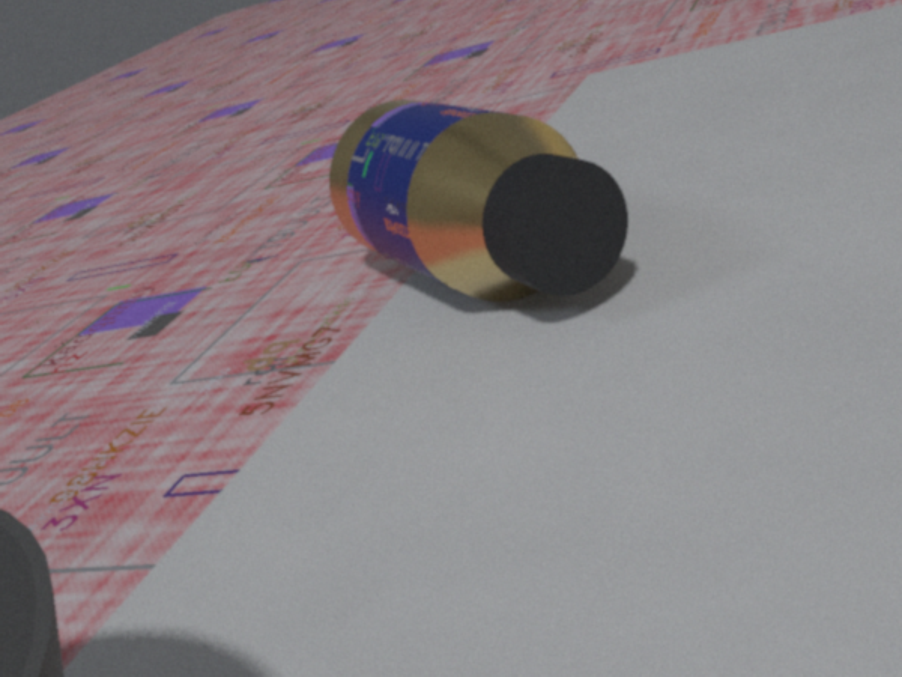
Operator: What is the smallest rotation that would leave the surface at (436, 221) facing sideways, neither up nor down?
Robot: 15 deg.
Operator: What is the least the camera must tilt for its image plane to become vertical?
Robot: 23 deg.
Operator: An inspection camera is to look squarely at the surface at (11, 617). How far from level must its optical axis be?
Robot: 22 deg.
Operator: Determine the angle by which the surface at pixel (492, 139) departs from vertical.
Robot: 63 deg.
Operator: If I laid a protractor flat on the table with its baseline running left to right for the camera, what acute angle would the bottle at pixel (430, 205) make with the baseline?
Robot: 64 deg.
